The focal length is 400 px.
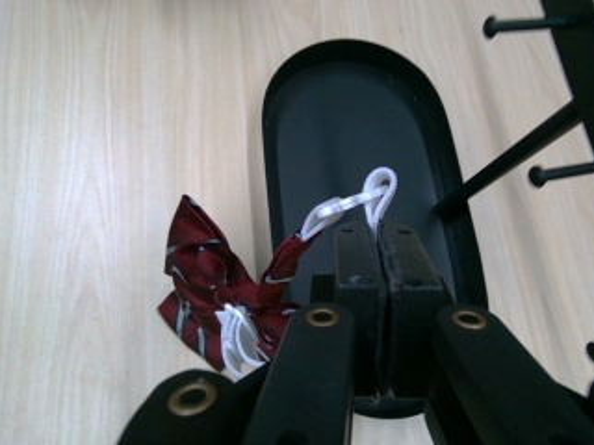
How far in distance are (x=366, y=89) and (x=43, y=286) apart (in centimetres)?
29.5

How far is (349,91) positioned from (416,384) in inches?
12.45

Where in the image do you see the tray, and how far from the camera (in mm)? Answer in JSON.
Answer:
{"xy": [310, 112], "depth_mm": 347}

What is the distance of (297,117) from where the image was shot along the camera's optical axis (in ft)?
1.128

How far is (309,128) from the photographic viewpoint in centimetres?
34.2

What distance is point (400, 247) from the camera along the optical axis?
91mm

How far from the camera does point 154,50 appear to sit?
1.145 feet

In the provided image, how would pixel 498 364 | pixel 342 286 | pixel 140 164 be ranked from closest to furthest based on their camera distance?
pixel 498 364 → pixel 342 286 → pixel 140 164

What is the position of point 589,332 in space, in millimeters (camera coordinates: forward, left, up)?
(324, -252, -95)

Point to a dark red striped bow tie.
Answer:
[208,282]

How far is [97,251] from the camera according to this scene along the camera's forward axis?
30.0cm

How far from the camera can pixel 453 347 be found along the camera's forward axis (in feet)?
0.206

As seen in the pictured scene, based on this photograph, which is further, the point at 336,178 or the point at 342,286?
the point at 336,178

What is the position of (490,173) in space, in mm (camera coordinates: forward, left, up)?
(244, -123, 31)

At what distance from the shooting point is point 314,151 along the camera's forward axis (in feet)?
1.107

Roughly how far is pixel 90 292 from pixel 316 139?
20.5 cm

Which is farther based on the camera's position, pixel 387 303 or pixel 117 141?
pixel 117 141

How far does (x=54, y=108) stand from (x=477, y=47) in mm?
385

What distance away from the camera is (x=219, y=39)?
1.178 ft
